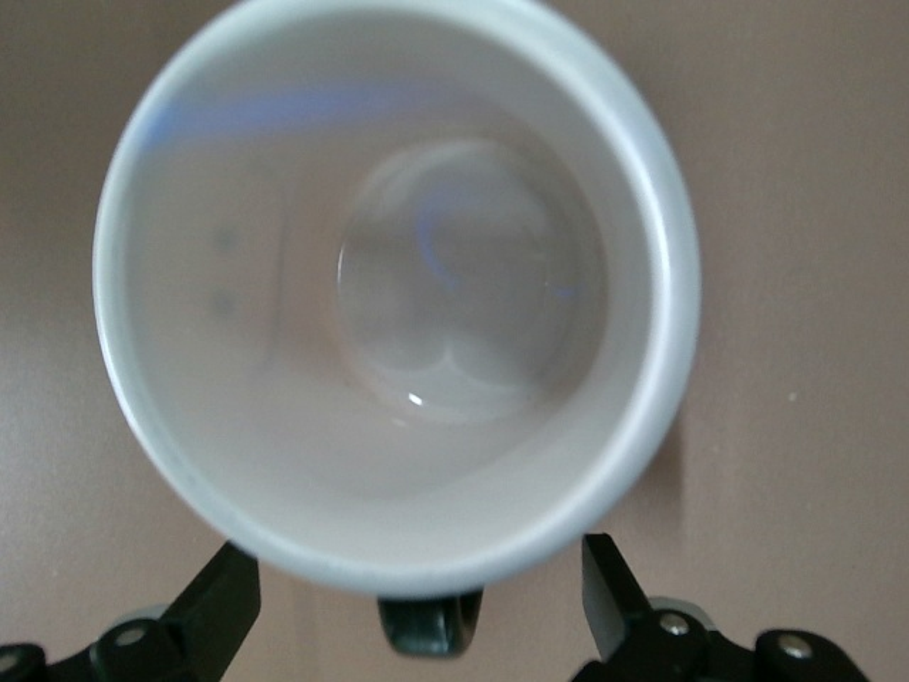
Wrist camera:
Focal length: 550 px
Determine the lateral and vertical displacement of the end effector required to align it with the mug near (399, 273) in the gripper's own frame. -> Left 0.7 centimetres, up 8.0 centimetres.
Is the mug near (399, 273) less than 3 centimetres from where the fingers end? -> No.
